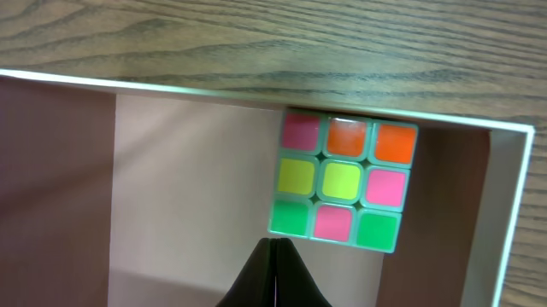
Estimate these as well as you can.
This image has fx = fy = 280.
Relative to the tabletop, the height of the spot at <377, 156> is 6 cm.
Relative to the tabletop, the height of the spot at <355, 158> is 6 cm.
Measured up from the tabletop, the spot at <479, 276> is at 8 cm.
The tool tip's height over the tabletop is 8 cm.
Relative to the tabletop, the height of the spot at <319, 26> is 0 cm.
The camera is 17 cm above the tabletop.
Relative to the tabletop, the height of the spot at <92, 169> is 2 cm.
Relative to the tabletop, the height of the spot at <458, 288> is 7 cm.
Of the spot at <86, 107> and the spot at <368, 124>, the spot at <368, 124> is higher.
